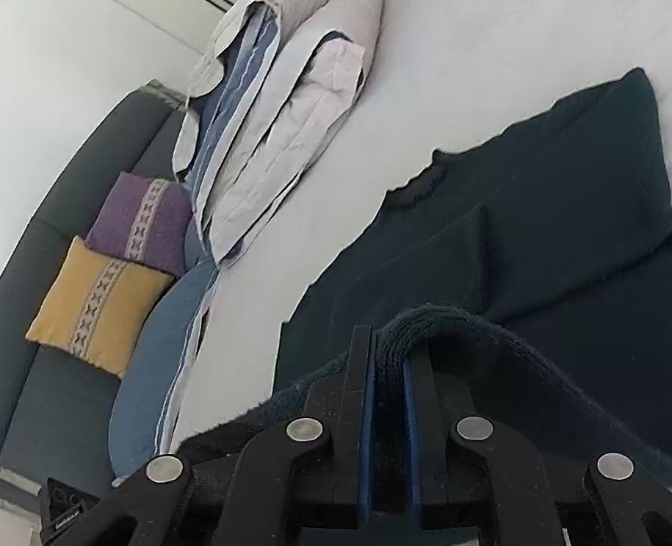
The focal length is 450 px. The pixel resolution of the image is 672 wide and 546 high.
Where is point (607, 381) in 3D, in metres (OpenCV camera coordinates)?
(0.152, 0.065, 0.219)

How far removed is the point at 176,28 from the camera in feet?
7.99

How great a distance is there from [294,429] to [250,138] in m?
0.99

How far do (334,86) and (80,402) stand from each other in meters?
1.35

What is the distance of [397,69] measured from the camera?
807mm

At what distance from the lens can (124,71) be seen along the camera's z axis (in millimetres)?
2262

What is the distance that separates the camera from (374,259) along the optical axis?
52.2cm

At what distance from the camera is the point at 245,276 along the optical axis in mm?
992

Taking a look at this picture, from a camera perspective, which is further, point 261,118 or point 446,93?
point 261,118

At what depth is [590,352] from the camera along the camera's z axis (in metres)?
0.24

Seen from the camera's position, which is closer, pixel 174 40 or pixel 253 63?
pixel 253 63

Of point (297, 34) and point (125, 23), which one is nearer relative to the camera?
point (297, 34)

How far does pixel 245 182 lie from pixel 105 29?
2.13 meters

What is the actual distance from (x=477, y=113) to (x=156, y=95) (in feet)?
7.08

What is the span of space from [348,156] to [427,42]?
259mm

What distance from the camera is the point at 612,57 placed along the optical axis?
316mm

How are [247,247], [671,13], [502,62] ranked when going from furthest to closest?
[247,247], [502,62], [671,13]

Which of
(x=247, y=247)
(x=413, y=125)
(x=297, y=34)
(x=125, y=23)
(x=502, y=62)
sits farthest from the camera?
(x=125, y=23)

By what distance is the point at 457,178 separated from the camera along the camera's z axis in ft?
1.49

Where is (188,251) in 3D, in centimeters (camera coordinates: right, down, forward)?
(-52.2, -6.7, 153.9)

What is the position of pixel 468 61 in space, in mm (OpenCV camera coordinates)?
(181, -297, 568)

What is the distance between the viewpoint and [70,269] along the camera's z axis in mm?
1504

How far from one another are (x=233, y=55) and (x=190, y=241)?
0.74 metres
